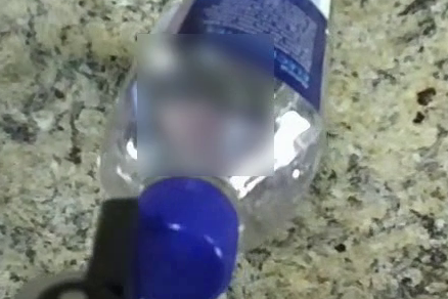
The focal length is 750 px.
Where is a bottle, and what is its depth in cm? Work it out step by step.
Pixel: (215, 137)
Opposite edges: (122, 87), (315, 169)
Size in pixels = sqrt((315 - 122)^2 + (169 - 87)^2) = 210 px
True size ≈ 6.3 cm
Distance from the camera = focal length * true size / size in pixels = 750 * 6.3 / 210 = 22.5 cm
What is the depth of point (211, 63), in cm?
21.6
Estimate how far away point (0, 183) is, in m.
0.412
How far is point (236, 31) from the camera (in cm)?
23.0
